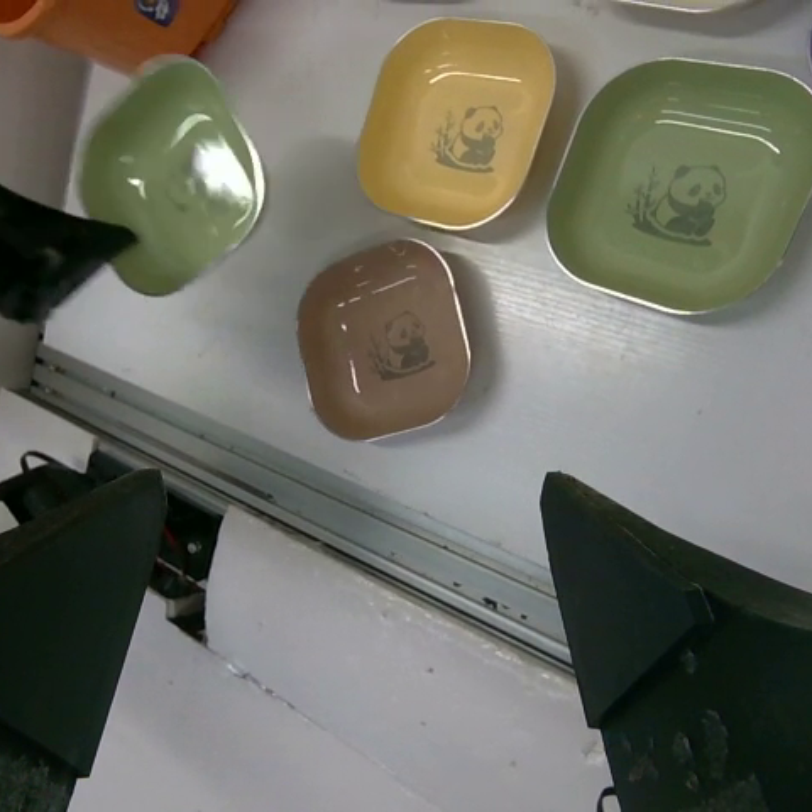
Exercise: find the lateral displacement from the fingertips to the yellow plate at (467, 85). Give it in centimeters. 7.2 cm right.
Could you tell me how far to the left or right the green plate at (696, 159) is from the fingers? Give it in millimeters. 207 mm right.
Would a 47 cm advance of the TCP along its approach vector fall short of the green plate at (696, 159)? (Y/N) N.
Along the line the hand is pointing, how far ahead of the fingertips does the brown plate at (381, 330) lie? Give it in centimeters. 30.7 cm.
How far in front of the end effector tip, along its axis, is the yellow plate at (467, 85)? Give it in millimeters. 418 mm.
